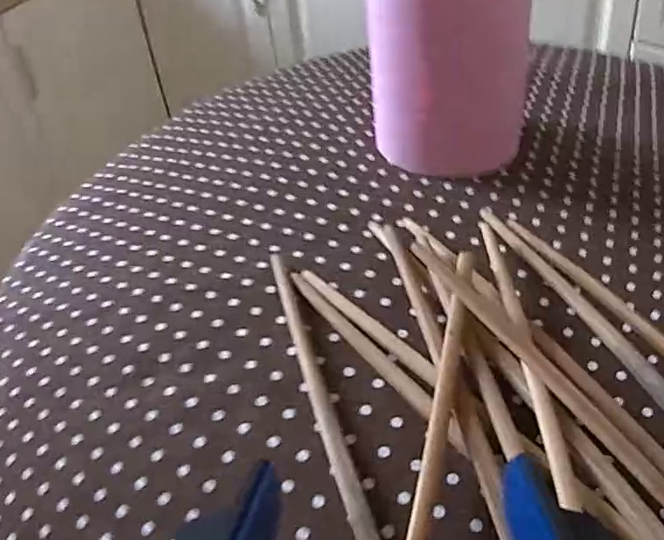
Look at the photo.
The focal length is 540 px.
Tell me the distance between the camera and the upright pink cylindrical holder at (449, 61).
Roughly 0.244 m from the viewpoint.
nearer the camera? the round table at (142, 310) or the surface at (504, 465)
The surface at (504, 465), it seems.
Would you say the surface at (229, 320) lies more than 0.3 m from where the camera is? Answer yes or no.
No
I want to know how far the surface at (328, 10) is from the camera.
The depth is 1.153 m.
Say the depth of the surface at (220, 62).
Roughly 1.369 m from the viewpoint.
